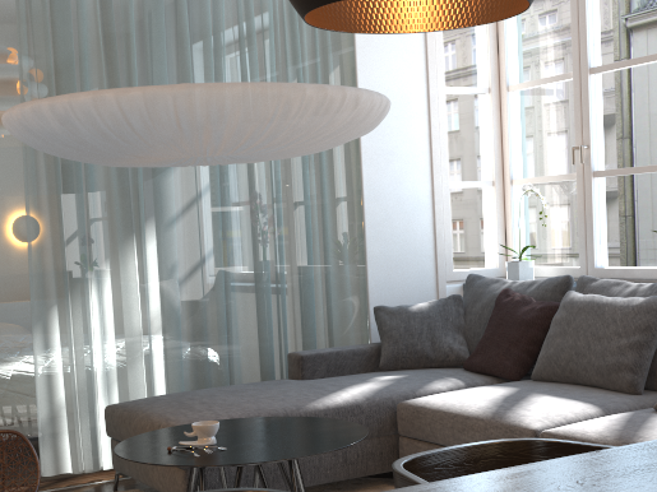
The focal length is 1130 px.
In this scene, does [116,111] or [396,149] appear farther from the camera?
[396,149]

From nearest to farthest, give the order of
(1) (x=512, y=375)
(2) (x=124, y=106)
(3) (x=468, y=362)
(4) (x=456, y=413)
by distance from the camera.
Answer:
(2) (x=124, y=106), (4) (x=456, y=413), (1) (x=512, y=375), (3) (x=468, y=362)

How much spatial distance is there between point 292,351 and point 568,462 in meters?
3.78

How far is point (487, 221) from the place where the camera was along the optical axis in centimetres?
4365

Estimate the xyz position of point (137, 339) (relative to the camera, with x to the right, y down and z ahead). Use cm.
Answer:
(-93, 46, 549)

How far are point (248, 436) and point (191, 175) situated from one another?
2133mm

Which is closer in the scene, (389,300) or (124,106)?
(124,106)

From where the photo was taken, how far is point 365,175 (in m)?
6.12

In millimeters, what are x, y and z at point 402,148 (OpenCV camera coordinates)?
(407, -531, 6230)

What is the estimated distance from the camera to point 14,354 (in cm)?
521

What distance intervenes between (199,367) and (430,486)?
370 cm

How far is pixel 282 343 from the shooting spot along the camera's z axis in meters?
5.86

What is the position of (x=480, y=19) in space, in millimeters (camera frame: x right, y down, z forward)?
(198, -293, 1488)

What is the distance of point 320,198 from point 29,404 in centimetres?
183

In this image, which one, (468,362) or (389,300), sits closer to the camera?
(468,362)

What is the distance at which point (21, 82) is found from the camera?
17.2 ft

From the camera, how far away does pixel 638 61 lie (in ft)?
18.3

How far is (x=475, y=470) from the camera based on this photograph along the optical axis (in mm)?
2434

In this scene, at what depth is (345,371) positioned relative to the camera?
5620mm

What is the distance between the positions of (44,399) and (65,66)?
1551 mm

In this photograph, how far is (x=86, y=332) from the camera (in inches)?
211

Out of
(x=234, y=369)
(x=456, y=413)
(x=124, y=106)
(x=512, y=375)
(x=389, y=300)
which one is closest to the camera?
(x=124, y=106)

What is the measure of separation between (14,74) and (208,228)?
1.16m
